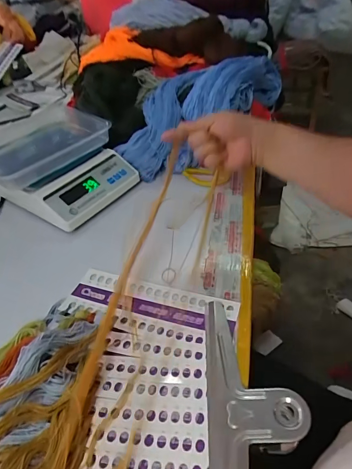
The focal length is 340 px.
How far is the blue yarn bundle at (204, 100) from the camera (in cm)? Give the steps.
Edge pixels: (131, 165), (272, 59)
Real size ~ 37.4 cm
Apparent size = sqrt((272 - 131)**2 + (165 - 59)**2) = 176 px
Depth = focal length * real size / apparent size = 340 * 37.4 / 176 = 72.2 cm
